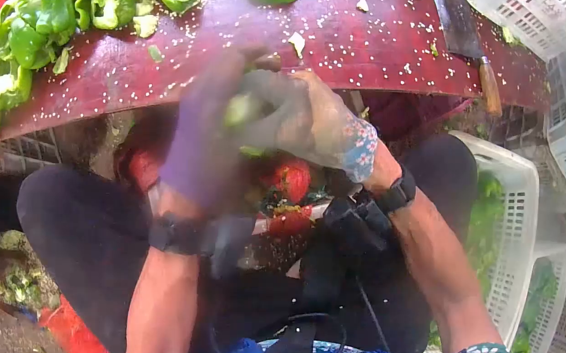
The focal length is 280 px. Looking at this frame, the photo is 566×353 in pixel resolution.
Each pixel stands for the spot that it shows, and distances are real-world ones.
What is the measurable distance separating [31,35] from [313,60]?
402 mm

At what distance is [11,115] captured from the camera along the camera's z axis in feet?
0.955

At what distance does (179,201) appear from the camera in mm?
231

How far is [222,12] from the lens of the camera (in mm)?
337

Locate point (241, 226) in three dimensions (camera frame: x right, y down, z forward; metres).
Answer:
(-0.038, 0.048, 0.260)

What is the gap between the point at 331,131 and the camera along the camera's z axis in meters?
0.220

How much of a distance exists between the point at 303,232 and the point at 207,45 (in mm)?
280

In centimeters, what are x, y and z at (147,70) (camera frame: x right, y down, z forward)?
(-17.5, -14.5, 32.3)

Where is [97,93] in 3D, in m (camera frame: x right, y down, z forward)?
(-0.250, -0.120, 0.313)

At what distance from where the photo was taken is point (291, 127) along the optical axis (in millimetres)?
220

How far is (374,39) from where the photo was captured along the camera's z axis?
353mm

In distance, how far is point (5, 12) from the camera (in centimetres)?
25.2

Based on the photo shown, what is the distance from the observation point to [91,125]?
61.8 cm

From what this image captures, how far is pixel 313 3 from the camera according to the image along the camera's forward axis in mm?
348
